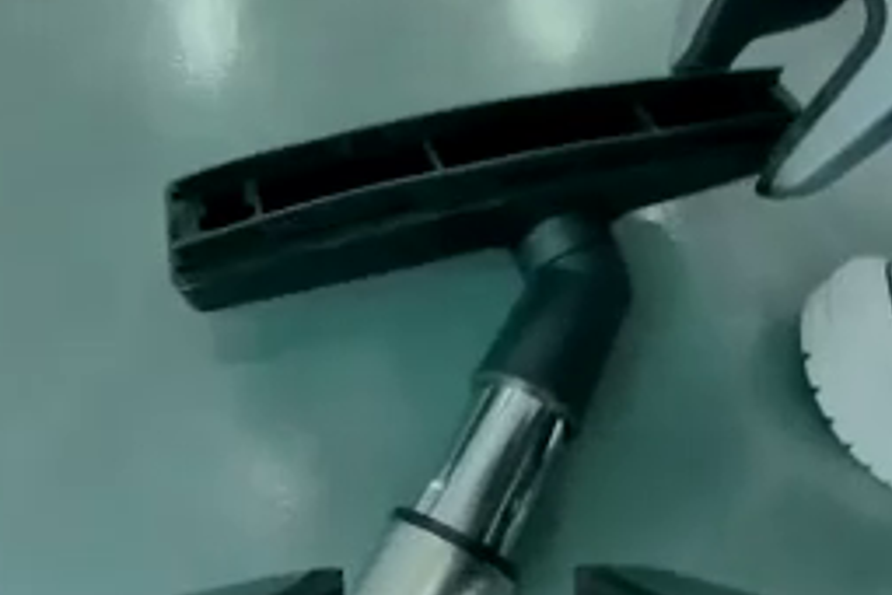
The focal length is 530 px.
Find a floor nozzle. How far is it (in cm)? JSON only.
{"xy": [452, 176], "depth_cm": 16.2}
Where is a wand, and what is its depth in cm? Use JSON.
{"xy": [446, 582], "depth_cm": 12.6}
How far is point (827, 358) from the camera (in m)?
0.20
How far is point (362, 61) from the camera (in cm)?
25.6
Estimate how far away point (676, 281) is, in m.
0.23
